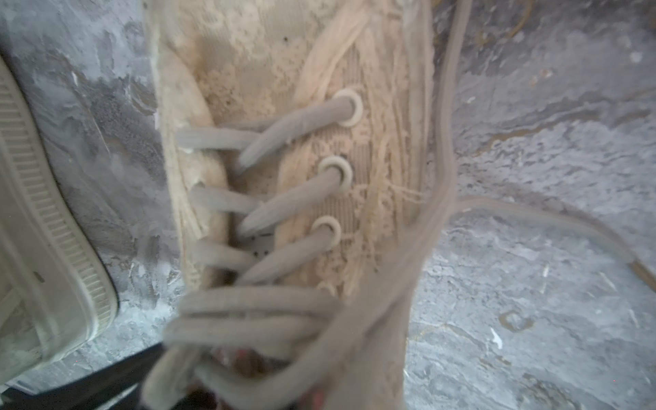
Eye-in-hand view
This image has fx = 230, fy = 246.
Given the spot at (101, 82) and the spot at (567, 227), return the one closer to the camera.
The spot at (567, 227)
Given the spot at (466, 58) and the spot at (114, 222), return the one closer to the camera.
The spot at (466, 58)
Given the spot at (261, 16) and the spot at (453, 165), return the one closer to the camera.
The spot at (261, 16)
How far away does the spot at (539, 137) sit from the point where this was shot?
10 cm
